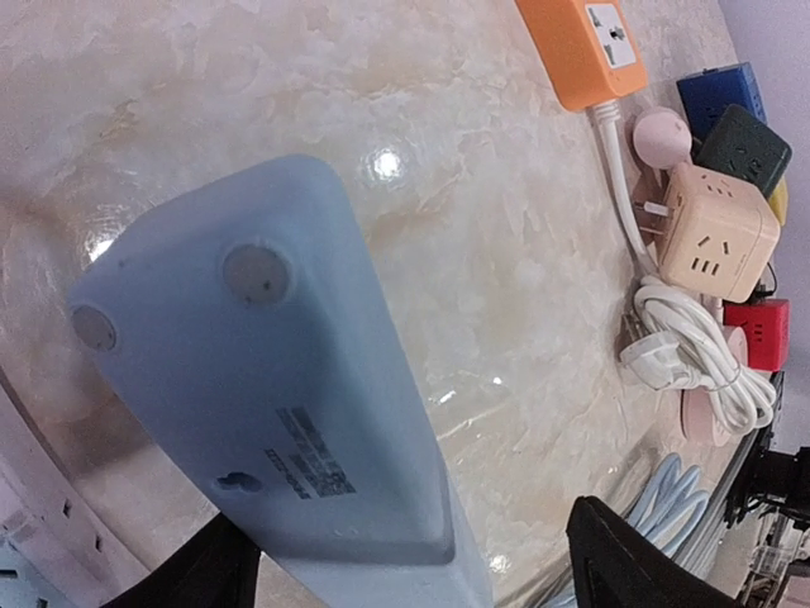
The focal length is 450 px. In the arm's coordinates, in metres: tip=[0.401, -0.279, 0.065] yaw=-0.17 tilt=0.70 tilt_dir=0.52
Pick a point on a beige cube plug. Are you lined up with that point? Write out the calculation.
Beige cube plug: at (715, 246)
Spot straight below the gripper: (411, 526)
Offset right in the image ≈ 0.186 m
Offset up in the image ≈ 0.074 m
Image right, in the arm's axes = (cos(yaw), sin(yaw)) = (cos(-0.17), sin(-0.17)) = (0.986, -0.169)
Image up, in the arm's axes = (-sin(yaw), cos(yaw)) = (0.169, 0.986)
Move = offset right × image right + offset up × image up = 0.186 × (0.986, -0.169) + 0.074 × (0.169, 0.986) = (0.196, 0.042) m
New position = tip + move = (0.401, -0.279) + (0.196, 0.042) = (0.597, -0.237) m
Distance to move = √(0.196² + 0.042²) = 0.200 m
Lined up (within 0.02 m)? 0.200 ≥ 0.02, so no
